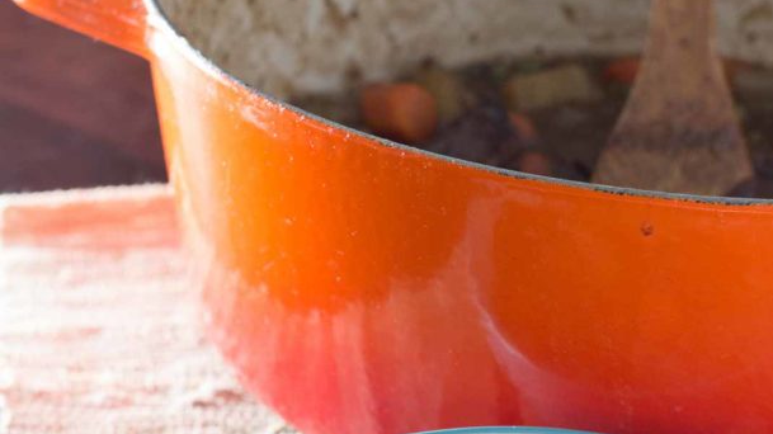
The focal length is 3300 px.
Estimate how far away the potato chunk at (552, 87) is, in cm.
107.6
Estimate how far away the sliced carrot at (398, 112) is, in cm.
105.4
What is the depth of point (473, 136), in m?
1.01
